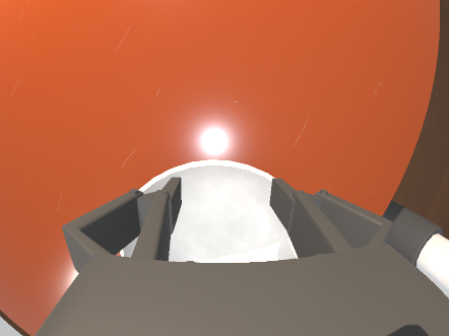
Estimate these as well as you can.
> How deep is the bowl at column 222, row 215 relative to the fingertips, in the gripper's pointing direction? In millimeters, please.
48
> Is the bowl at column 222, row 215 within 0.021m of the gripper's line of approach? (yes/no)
No.
